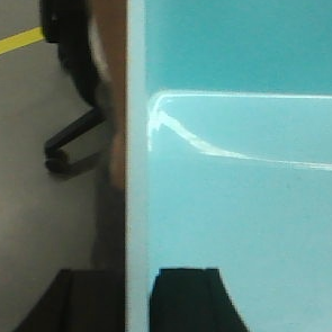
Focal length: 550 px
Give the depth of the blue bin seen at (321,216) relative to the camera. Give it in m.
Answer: Somewhere near 0.220 m.
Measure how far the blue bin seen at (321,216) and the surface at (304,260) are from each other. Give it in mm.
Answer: 19 mm or so.
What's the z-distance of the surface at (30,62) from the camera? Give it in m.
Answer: Its depth is about 1.628 m.
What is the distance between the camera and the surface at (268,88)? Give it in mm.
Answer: Roughly 242 mm from the viewpoint.
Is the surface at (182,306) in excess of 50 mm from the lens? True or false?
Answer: True.
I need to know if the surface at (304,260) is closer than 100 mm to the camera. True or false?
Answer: False.
